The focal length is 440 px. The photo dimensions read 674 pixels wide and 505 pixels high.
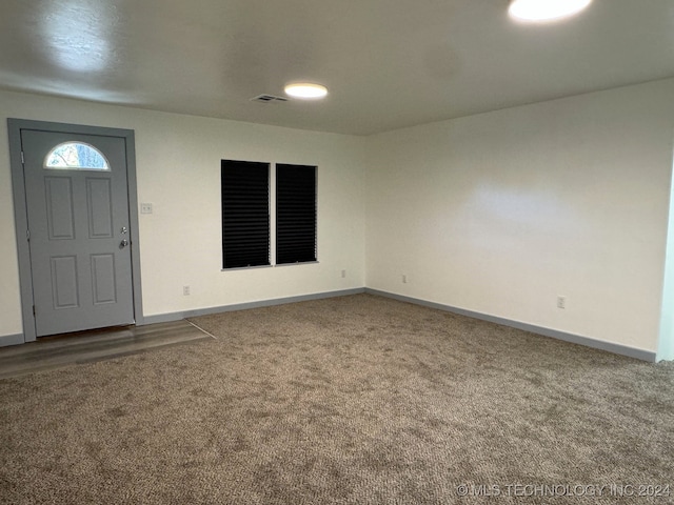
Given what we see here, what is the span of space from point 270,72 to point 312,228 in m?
3.21

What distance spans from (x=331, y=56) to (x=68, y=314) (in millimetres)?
3859

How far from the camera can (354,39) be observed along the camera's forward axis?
276cm

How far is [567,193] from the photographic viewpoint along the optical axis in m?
4.39

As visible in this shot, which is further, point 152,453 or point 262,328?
point 262,328

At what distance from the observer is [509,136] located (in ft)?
16.0

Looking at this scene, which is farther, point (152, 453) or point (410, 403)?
point (410, 403)

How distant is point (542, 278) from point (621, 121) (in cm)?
167

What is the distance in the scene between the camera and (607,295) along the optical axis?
163 inches

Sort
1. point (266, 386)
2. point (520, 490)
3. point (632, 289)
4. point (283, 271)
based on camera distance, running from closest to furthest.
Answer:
point (520, 490) < point (266, 386) < point (632, 289) < point (283, 271)

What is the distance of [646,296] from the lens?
12.8ft

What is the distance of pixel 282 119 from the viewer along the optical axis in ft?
17.9

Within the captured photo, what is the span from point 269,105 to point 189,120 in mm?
1207

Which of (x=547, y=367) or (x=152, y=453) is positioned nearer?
(x=152, y=453)

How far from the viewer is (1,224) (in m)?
4.26

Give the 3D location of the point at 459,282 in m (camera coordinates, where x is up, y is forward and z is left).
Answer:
(-0.38, 5.56, -1.57)

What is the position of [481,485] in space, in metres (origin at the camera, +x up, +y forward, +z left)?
(-1.16, 2.17, -0.72)

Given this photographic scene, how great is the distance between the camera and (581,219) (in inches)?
169

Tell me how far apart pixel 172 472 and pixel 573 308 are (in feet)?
12.9

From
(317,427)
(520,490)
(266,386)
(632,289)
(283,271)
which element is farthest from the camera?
(283,271)

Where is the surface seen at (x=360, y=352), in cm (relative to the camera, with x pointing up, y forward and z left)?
(-95, 412, -22)

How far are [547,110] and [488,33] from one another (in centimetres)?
220

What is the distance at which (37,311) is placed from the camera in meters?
4.50
